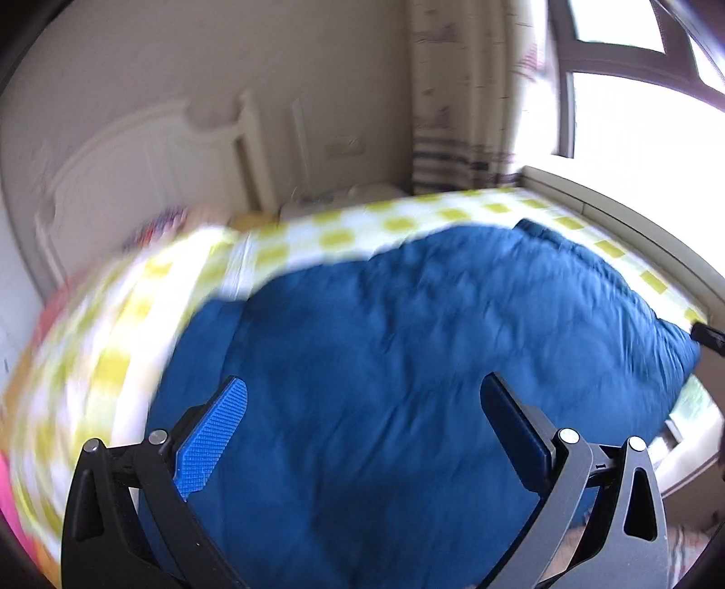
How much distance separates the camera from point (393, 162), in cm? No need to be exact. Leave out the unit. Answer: 121
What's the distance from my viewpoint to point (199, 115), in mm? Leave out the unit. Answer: 834
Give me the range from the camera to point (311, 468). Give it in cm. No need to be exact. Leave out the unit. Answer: 14
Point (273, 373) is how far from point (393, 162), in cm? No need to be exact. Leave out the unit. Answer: 124
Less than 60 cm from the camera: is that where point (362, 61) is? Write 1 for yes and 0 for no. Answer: 0
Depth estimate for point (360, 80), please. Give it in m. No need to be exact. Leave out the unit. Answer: 0.94
